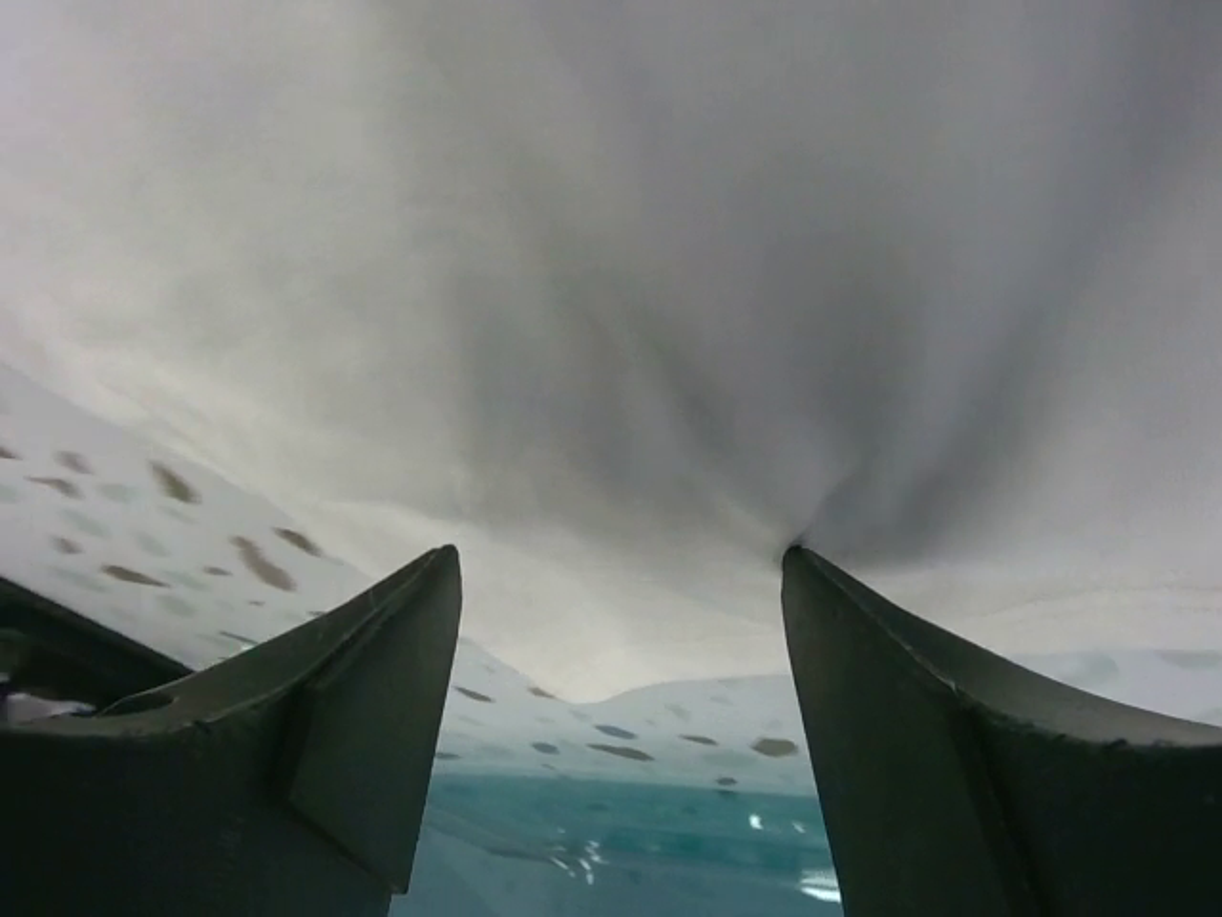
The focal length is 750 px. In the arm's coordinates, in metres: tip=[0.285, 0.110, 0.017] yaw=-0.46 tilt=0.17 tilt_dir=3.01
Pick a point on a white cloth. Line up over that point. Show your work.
White cloth: pixel (617, 297)
Where the gripper would land: (625, 529)
Gap right in the image: about 0.000 m
Gap up in the image: about 0.063 m
Image right, in the arm's axes = (cos(yaw), sin(yaw)) = (cos(-0.46), sin(-0.46)) = (0.896, -0.444)
Image up, in the arm's axes = (-sin(yaw), cos(yaw)) = (0.444, 0.896)
Move = gap right * image right + gap up * image up = 0.000 * (0.896, -0.444) + 0.063 * (0.444, 0.896) = (0.028, 0.056) m
Target = tip + move = (0.285, 0.110) + (0.028, 0.056) = (0.313, 0.166) m
Length of the move = sqrt(0.028^2 + 0.056^2) = 0.063 m
Lined up already (within 0.02 m)? 0.063 >= 0.02, so no
